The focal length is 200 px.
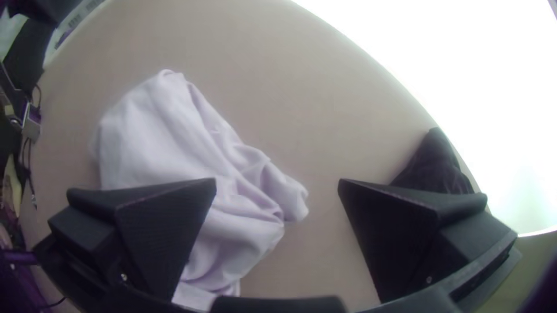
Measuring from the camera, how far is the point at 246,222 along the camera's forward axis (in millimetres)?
145

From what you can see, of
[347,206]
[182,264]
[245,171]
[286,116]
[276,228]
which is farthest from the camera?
[286,116]

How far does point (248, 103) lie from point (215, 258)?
0.184m

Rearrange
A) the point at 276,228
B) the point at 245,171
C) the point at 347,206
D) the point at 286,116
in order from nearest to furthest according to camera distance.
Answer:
the point at 347,206 < the point at 276,228 < the point at 245,171 < the point at 286,116

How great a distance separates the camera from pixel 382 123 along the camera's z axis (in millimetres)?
251

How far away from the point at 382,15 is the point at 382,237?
1.381ft

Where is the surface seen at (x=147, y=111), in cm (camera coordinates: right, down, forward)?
(-13.9, -2.3, 17.8)

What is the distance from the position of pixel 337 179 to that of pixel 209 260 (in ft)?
0.539

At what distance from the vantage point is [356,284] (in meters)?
0.181

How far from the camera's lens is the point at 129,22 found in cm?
30.8

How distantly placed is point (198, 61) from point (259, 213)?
0.772ft

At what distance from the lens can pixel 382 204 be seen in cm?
6.5

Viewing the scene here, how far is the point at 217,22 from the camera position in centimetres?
29.9

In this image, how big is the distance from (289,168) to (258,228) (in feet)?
0.308

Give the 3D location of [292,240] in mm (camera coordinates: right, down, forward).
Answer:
(15, 120, 200)

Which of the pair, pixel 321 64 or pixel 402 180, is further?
pixel 321 64

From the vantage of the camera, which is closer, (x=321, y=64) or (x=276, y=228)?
(x=276, y=228)

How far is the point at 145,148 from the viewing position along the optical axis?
15.7cm

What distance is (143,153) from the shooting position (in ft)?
0.511

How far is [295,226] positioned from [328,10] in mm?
372

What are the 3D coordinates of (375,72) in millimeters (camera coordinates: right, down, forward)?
(154, -97, 280)

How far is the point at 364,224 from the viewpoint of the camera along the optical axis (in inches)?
2.95

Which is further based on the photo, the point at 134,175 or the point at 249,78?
the point at 249,78
